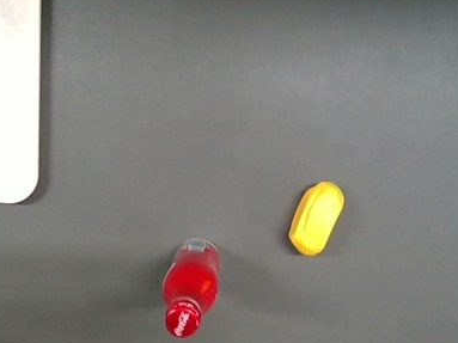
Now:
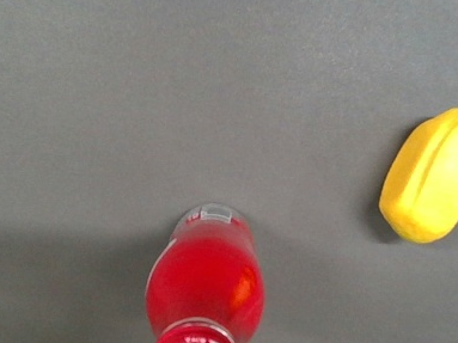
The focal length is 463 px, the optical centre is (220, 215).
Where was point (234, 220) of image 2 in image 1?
[206, 249]
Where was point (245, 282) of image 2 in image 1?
[206, 281]
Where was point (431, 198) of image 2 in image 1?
[310, 232]
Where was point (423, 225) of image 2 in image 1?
[308, 246]
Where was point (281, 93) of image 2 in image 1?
[230, 176]
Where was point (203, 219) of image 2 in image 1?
[189, 249]
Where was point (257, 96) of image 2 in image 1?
[217, 178]
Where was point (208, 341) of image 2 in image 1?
[187, 303]
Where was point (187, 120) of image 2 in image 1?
[179, 194]
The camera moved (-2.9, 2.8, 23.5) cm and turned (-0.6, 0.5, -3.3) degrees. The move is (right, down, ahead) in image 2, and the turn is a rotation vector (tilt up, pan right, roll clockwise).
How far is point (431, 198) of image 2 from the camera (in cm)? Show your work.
Match in image 1: (310, 232)
Lens distortion: small
With the camera's turn undone = (310, 232) rotated by (0.6, -0.5, 3.3) degrees = (305, 232)
Parallax in x = 305 - 431 = -126 px
Pixels from centre = 305 - 220 = 85 px
Depth = (focal length * move right - pixels from centre * move ahead) / parallax = (463 * (-2.9) - 85 * 23.5) / (-126) = (-1342.7 - 1997.5) / (-126) = -3340.2 / (-126) = 26.5 cm
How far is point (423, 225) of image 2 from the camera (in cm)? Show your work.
Match in image 1: (308, 246)
Lens distortion: small
With the camera's turn undone = (308, 246) rotated by (0.6, -0.5, 3.3) degrees = (302, 246)
Parallax in x = 302 - 423 = -121 px
Pixels from centre = 302 - 220 = 82 px
Depth = (focal length * move right - pixels from centre * move ahead) / parallax = (463 * (-2.9) - 82 * 23.5) / (-121) = (-1342.7 - 1927) / (-121) = -3269.7 / (-121) = 27.0 cm
